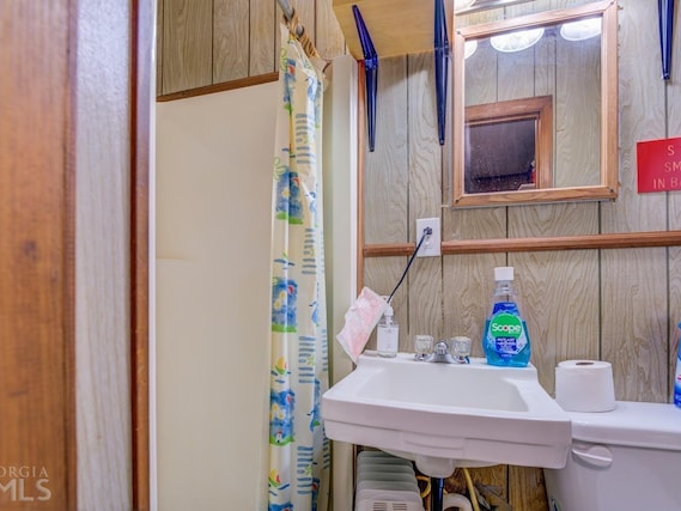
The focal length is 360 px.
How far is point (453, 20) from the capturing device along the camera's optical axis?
3.47 ft

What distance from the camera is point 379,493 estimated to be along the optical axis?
2.94 feet

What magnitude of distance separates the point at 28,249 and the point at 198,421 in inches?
48.8

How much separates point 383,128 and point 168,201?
849mm

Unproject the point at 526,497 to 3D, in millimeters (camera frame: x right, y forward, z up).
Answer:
(497, 979, -648)

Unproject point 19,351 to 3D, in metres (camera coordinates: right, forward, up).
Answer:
(-0.22, 0.24, -0.07)

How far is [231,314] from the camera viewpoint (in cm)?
128

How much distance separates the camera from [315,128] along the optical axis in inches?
43.1

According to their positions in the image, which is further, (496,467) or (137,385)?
(496,467)

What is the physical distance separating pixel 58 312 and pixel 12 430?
8 cm

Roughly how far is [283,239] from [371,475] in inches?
26.7

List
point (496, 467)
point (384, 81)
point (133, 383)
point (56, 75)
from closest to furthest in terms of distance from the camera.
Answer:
point (56, 75) < point (133, 383) < point (496, 467) < point (384, 81)

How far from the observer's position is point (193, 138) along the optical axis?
4.44ft

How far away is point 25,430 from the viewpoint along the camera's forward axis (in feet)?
0.81

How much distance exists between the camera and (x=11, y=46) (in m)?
0.24

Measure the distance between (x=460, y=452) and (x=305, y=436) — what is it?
484mm

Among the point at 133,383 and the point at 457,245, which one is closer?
the point at 133,383

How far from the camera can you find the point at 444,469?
75 cm

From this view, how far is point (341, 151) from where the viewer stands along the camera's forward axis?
1155mm

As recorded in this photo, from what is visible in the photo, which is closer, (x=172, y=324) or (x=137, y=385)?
(x=137, y=385)

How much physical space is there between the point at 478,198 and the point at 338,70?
23.7 inches

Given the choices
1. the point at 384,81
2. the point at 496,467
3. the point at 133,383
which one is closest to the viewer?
the point at 133,383

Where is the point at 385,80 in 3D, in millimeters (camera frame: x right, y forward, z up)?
(147, 1177, 566)
